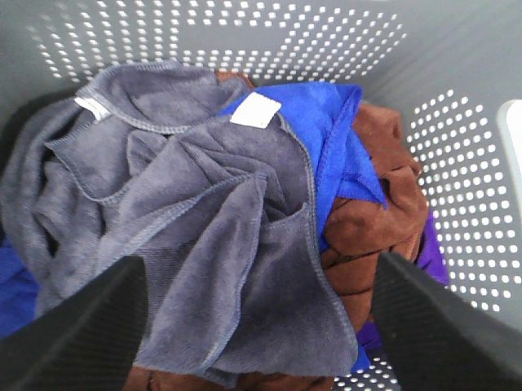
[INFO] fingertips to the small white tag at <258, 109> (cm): 19.1
